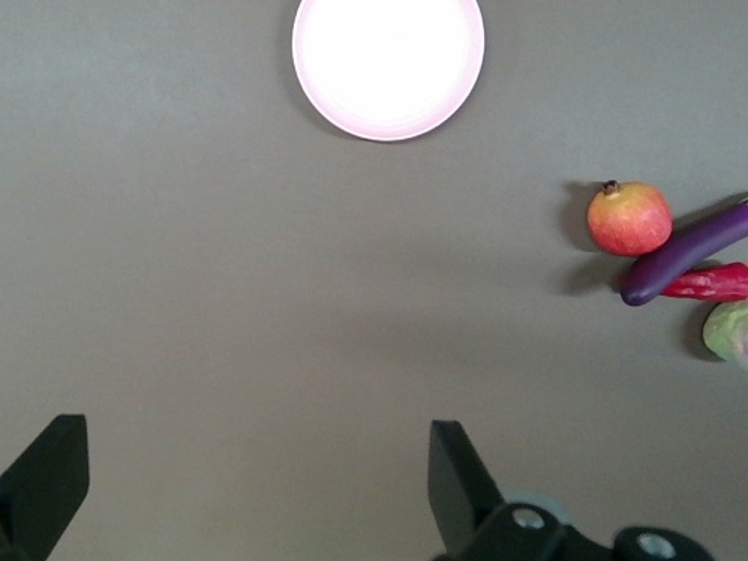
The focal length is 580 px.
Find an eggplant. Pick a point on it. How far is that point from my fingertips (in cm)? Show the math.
Where the fingertips would meet: pixel (259, 454), depth ~ 16.4 cm
Eggplant: pixel (745, 219), depth ~ 61.6 cm
Ahead = object depth - fingertip depth = 61.6 - 16.4 = 45.2 cm
Right of the fingertips ~ 49.2 cm
Down from the fingertips ~ -7.8 cm
Distance = sqrt(ahead**2 + right**2 + down**2) = sqrt(45.2**2 + 49.2**2 + (-7.8)**2) = 67.3 cm
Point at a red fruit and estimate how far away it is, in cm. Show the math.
Location: (628, 216)
Edge pixels: (630, 183), (630, 255)
Span in pixels = 255 - 183 = 72 px
True span ~ 7.5 cm
Distance from the camera = focal length * true span / span in pixels = 580 * 7.5 / 72 = 60.4 cm
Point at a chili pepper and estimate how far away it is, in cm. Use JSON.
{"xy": [721, 284], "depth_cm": 62.2}
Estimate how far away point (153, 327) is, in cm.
66.2
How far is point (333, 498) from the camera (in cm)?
69.2
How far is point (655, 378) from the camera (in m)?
0.678
